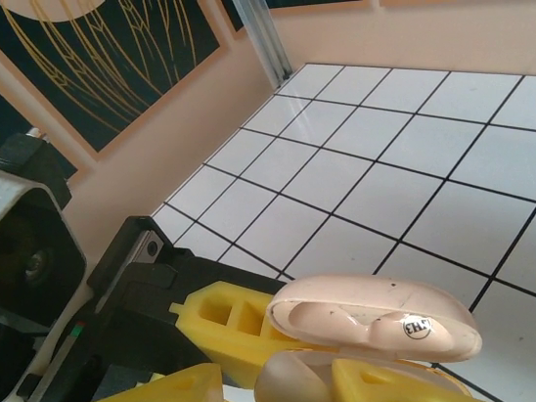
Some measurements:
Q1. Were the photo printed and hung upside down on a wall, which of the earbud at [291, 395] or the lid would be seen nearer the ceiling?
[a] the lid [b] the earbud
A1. b

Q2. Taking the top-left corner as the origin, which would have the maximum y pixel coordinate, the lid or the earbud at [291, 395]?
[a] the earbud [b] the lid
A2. a

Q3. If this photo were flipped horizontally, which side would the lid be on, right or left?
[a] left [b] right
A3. a

